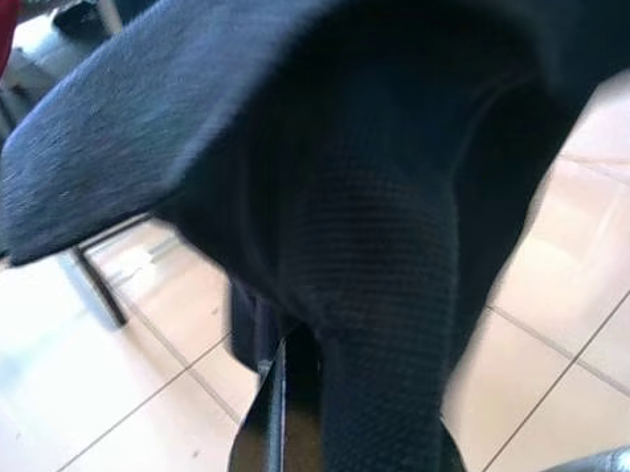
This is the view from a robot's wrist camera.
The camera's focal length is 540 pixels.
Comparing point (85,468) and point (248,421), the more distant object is point (85,468).
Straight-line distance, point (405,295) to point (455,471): 0.02 m.
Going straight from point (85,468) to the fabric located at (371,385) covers 1.11 m.
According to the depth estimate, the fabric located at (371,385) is 0.06 m from the camera.
